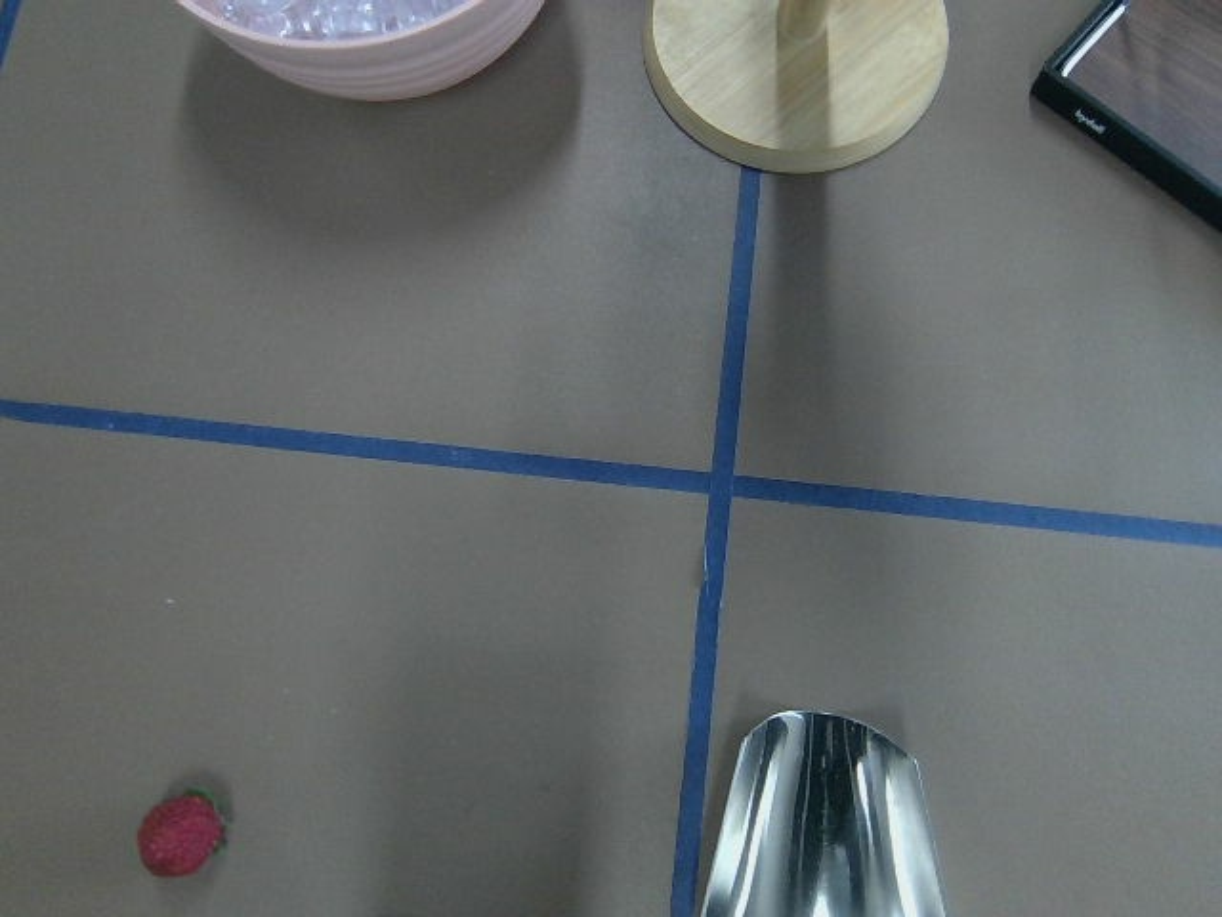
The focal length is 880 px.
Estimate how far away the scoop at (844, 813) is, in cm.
36.4
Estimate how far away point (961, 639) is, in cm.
38.9
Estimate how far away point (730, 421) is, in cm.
41.3
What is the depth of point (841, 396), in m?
0.414
